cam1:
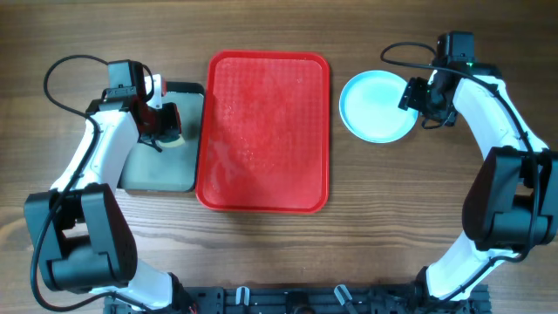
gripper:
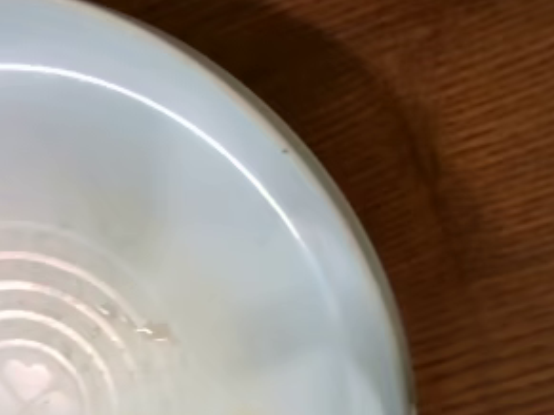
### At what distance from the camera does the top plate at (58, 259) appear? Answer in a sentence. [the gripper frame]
The top plate at (58, 259) sits about 156 mm away.

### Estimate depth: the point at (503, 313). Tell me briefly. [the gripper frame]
About 139 mm.

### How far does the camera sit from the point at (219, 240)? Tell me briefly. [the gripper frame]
Estimated at 145 mm.

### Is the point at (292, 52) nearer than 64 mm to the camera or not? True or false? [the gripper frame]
False

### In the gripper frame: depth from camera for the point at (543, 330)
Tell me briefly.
Approximately 137 mm.

